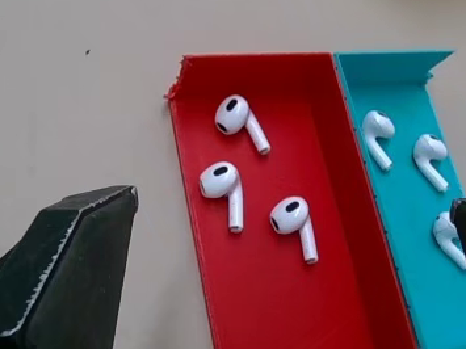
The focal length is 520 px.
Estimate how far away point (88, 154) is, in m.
0.23
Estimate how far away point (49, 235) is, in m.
0.07
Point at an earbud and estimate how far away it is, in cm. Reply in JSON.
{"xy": [234, 114], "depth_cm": 23.8}
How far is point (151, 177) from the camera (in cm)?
23.0
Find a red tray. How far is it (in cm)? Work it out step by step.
Pixel: (307, 335)
Edges: (195, 247), (372, 196)
Apparent span = √((372 - 195)² + (247 - 196)²) = 184 px
Real span ≈ 7.9 cm
Depth = focal length × real span / apparent span = 520 × 7.9 / 184 = 22.3 cm
